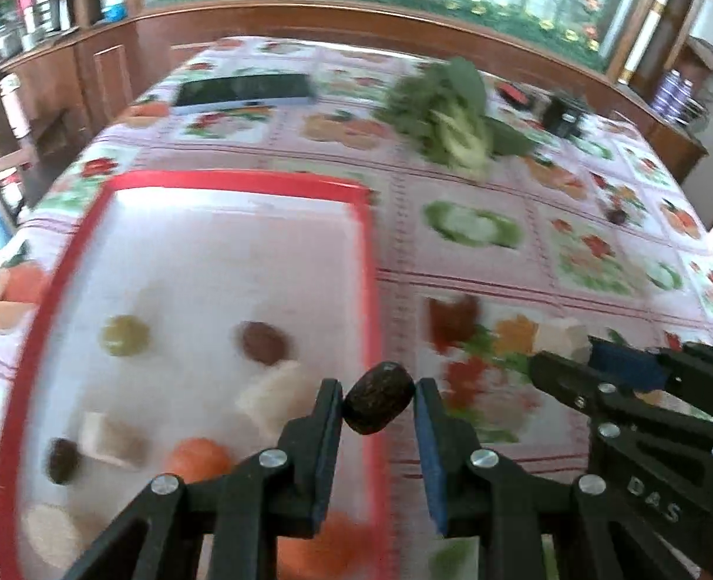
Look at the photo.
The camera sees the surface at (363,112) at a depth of 36.9 cm.
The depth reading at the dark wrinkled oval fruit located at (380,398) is 11.3 cm.
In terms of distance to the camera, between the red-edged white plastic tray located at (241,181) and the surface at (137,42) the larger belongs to the surface at (137,42).
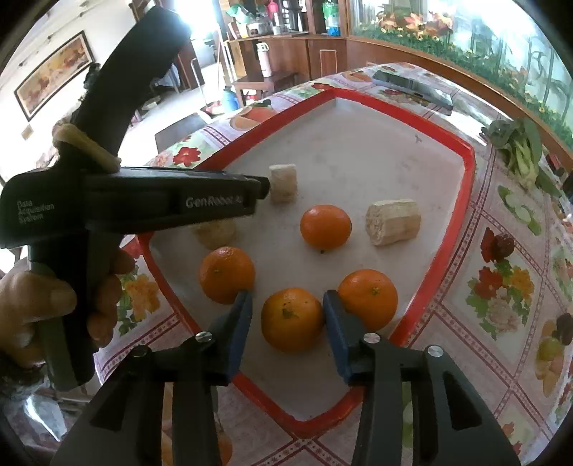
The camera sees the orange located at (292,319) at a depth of 10.1 cm.
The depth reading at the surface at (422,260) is 14.0 cm.
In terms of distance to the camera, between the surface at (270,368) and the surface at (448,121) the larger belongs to the surface at (448,121).
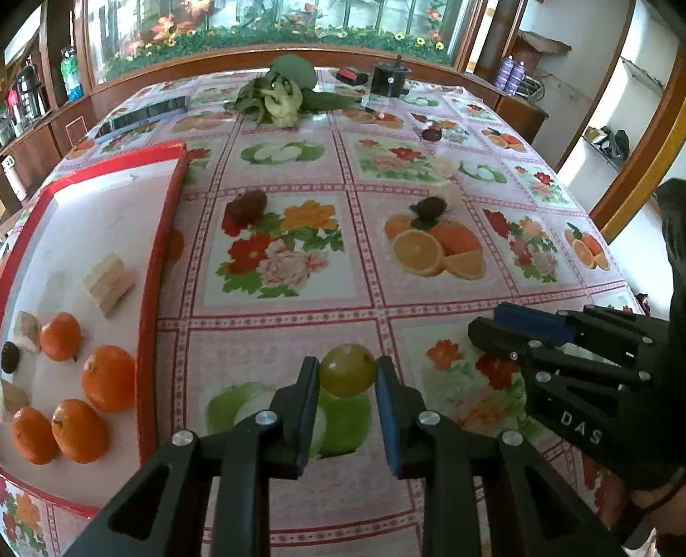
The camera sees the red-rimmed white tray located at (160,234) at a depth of 15.1 cm.
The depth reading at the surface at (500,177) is 30.9 cm.
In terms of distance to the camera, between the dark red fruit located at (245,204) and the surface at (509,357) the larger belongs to the dark red fruit located at (245,204).
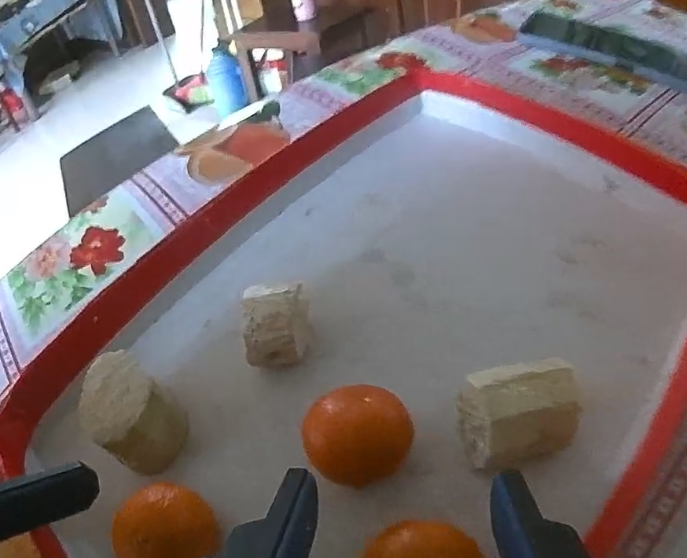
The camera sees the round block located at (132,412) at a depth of 14.9 cm.
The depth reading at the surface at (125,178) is 86.6 cm.
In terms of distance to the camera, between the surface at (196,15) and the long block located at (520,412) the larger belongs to the surface at (196,15).
